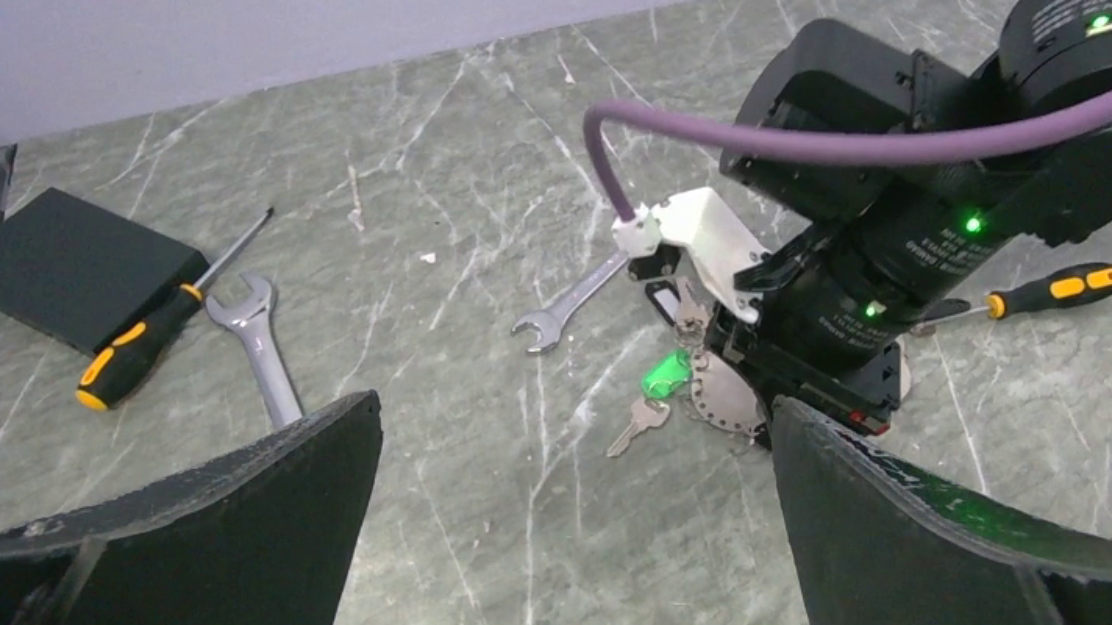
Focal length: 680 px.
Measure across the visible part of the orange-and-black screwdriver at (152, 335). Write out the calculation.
Physical size ≈ 18.2 cm
Edge pixels: (84, 404), (261, 227)
Apparent size = √((261 - 84)² + (404 - 227)²) = 250 px
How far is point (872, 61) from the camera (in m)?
0.246
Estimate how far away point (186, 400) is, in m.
0.458
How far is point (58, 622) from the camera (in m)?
0.060
